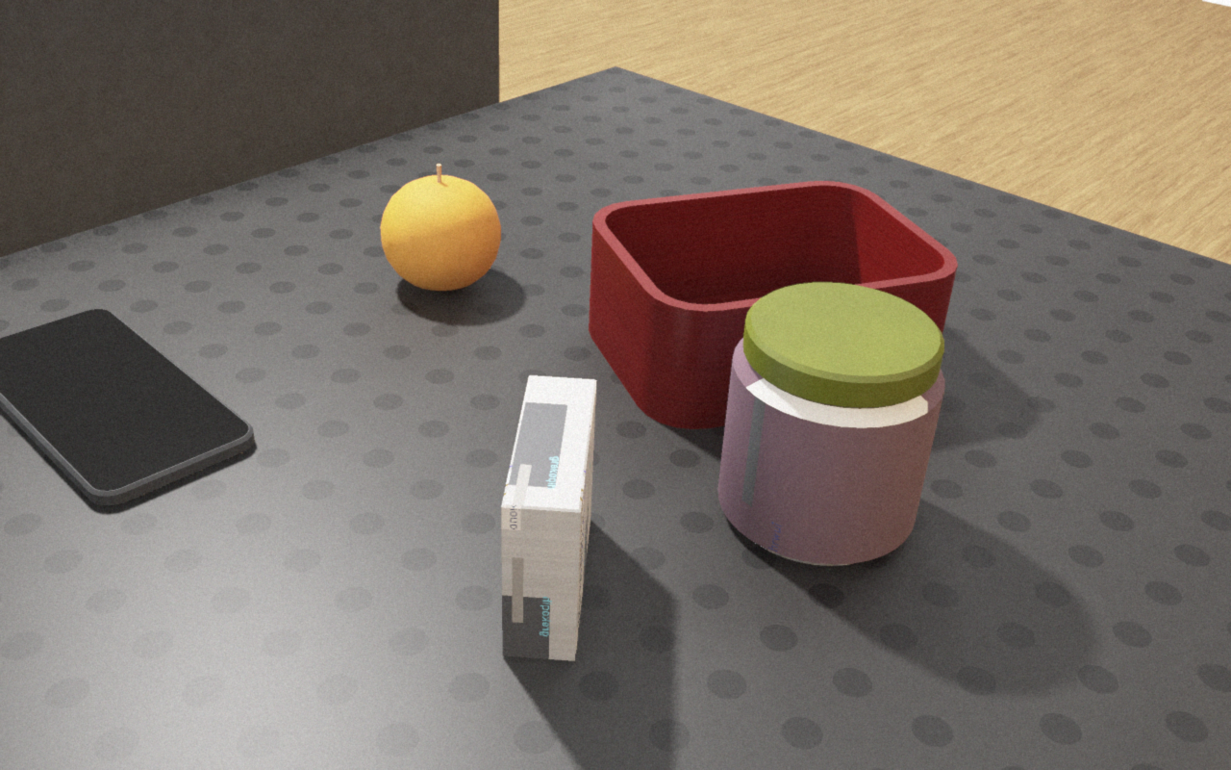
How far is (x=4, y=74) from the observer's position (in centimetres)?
82.9

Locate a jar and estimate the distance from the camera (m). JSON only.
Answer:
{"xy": [830, 422], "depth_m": 0.467}

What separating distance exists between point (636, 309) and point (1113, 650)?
258mm

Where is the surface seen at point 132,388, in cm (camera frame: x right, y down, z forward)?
(-23.3, 0.2, 58.6)

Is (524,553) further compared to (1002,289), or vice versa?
(1002,289)

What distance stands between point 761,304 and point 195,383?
0.281m

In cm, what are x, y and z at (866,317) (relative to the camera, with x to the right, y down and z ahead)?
(10.3, -2.8, 49.9)

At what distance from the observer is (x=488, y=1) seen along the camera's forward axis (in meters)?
1.137

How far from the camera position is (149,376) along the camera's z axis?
59.5 centimetres

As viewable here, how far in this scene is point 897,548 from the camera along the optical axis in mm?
522

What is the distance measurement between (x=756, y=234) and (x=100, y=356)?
0.356 meters

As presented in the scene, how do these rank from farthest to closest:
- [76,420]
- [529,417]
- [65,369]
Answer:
[65,369] > [76,420] > [529,417]

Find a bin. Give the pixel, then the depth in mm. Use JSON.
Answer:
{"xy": [738, 265], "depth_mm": 698}

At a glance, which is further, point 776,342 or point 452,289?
point 452,289

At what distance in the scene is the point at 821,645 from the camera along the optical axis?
470mm

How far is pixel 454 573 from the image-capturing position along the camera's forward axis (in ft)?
1.628

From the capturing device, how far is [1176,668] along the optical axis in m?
0.469

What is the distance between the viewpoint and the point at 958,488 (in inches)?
22.08

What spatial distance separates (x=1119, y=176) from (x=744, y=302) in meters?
2.662
